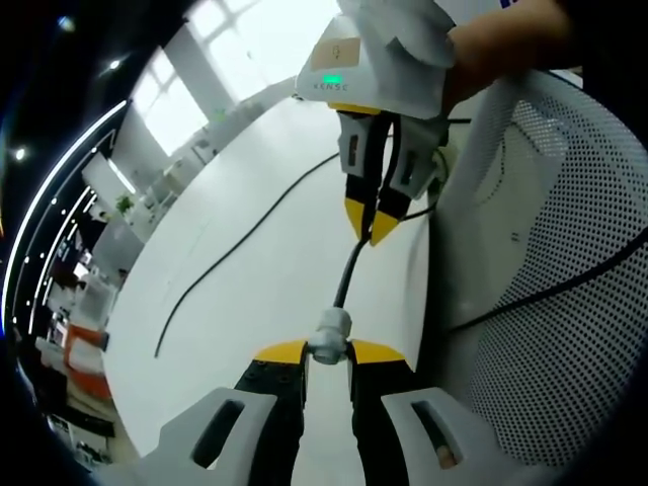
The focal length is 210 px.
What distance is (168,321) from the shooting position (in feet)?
1.21

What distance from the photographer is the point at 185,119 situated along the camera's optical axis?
2.37 m

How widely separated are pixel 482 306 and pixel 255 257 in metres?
0.36

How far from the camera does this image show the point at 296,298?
0.956 feet

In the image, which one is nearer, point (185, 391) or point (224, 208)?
point (185, 391)

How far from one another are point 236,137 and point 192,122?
2.12 metres

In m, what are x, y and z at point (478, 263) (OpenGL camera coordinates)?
(0.159, -0.020, -0.187)

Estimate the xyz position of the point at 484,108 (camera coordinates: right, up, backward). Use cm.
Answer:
(15.7, 13.6, -13.9)

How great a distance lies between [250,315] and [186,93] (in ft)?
11.09

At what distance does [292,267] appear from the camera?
32.9 cm

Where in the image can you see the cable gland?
(330, 334)

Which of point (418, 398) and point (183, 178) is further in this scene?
point (183, 178)

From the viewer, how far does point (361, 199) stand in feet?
0.57

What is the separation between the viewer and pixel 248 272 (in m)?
0.36

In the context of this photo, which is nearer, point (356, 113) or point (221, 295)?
point (356, 113)

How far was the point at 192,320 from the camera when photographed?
341mm

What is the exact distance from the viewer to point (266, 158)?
0.68 m

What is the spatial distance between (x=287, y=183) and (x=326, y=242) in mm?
243
